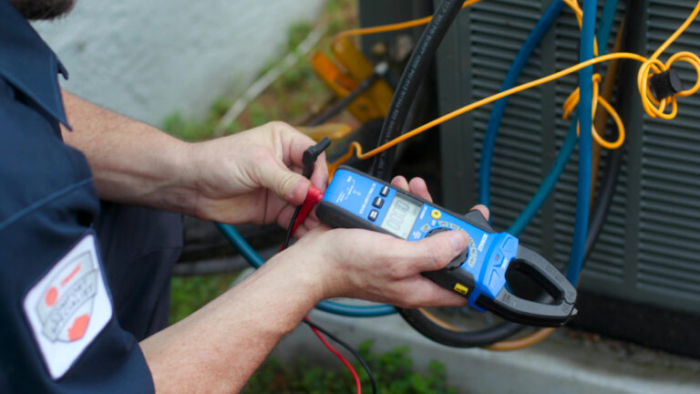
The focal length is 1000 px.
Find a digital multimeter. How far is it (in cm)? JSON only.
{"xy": [468, 266], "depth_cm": 75.7}
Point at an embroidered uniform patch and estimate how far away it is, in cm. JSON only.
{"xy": [69, 306], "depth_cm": 66.2}
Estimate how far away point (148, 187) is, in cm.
88.6
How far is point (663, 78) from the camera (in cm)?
76.8
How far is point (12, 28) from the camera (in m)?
0.72
